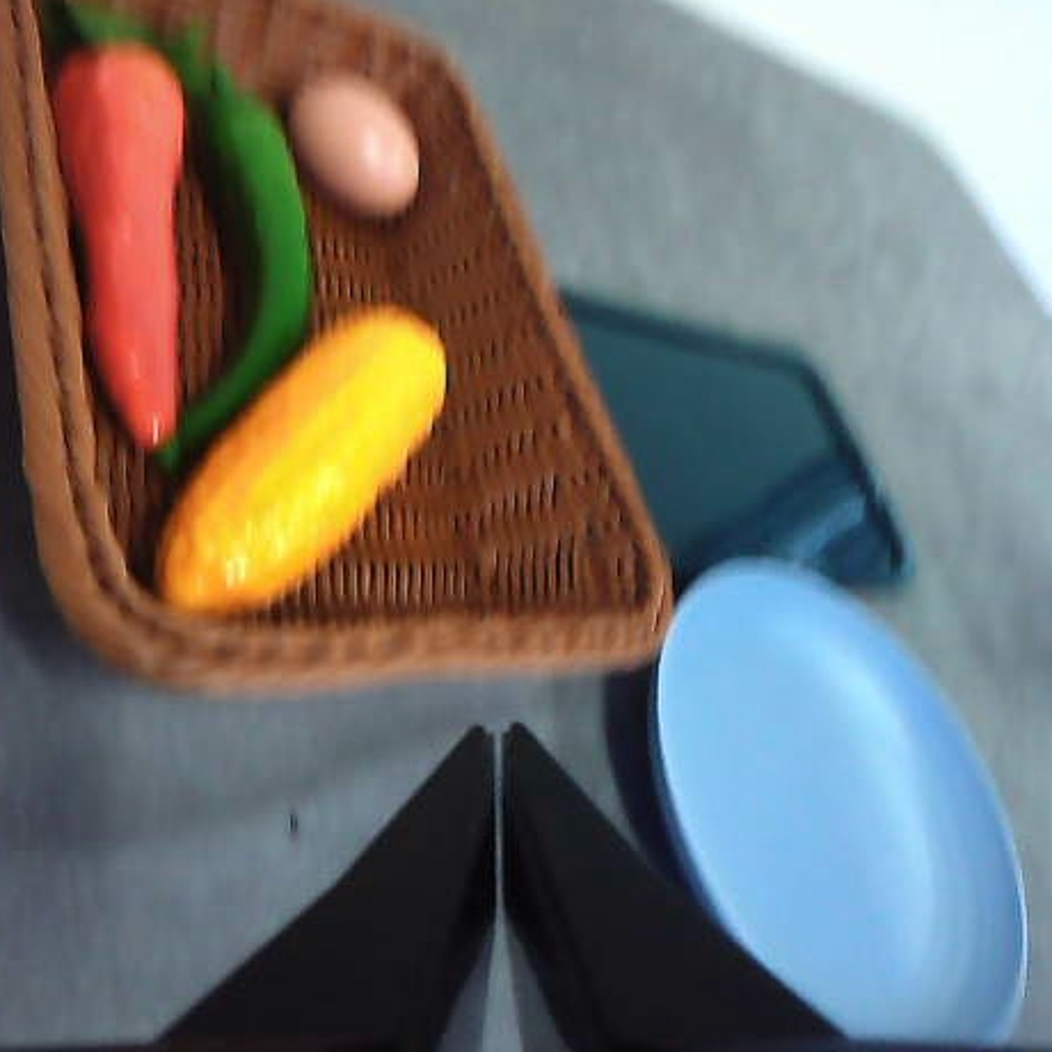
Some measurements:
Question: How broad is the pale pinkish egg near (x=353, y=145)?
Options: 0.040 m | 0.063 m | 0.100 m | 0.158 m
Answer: 0.063 m

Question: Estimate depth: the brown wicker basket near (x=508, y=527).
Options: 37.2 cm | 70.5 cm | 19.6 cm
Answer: 37.2 cm

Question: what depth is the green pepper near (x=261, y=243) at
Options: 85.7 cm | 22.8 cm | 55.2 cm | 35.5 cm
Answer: 35.5 cm

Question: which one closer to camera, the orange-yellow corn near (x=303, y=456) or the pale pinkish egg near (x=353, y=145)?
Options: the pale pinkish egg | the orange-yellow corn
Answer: the orange-yellow corn

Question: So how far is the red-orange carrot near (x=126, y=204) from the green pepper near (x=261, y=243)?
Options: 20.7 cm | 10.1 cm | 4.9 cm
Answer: 4.9 cm

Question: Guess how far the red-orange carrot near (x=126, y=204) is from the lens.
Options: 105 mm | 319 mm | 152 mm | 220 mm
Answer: 319 mm

